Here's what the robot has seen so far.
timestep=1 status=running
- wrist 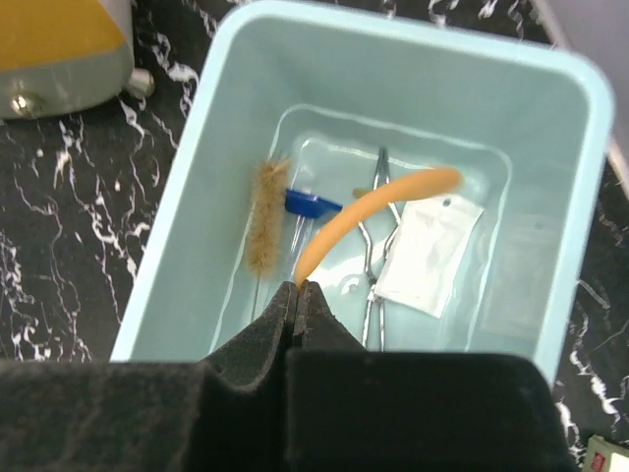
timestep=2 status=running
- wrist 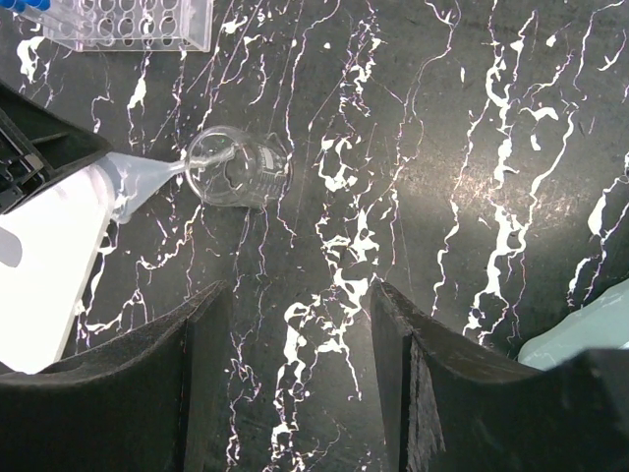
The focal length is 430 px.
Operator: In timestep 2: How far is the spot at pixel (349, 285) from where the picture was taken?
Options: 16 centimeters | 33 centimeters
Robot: 33 centimeters
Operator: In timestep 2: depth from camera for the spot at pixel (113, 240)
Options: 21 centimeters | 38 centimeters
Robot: 38 centimeters
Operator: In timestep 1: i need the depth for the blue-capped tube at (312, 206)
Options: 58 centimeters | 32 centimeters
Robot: 32 centimeters
